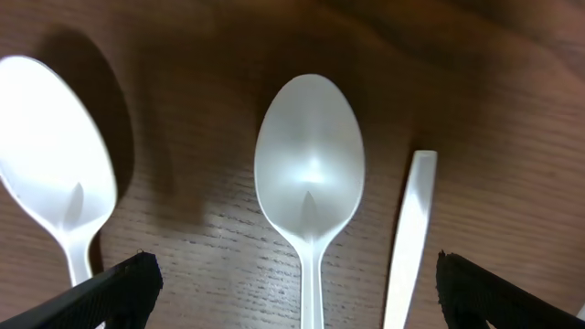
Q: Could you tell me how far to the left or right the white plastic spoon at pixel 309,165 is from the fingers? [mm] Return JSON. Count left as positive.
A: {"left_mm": -6}
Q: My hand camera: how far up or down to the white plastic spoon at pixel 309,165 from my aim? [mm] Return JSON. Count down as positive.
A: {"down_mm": -26}
